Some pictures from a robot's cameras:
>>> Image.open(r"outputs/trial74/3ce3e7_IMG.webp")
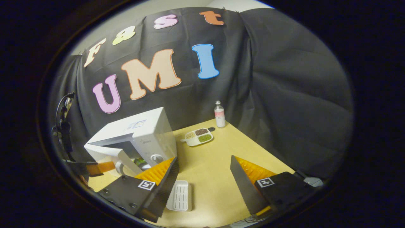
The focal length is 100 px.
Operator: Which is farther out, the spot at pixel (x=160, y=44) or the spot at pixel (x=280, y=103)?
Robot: spot at pixel (x=280, y=103)
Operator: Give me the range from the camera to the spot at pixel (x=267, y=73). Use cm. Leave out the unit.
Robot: 56.8
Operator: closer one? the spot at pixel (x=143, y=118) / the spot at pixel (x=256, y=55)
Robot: spot at pixel (x=143, y=118)
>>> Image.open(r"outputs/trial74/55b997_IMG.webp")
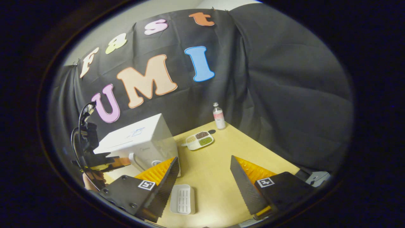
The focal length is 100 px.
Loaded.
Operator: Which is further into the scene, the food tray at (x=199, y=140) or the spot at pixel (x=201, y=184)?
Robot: food tray at (x=199, y=140)
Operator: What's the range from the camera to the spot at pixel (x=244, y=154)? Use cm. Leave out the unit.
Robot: 37.9
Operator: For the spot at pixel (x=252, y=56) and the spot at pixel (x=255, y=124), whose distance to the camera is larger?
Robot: spot at pixel (x=255, y=124)
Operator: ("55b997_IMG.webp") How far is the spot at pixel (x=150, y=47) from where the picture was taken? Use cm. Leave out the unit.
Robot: 45.8
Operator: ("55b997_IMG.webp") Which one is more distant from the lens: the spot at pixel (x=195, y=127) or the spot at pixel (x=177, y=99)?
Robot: spot at pixel (x=195, y=127)
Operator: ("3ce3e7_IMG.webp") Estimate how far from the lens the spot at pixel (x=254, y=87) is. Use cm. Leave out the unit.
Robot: 72.7
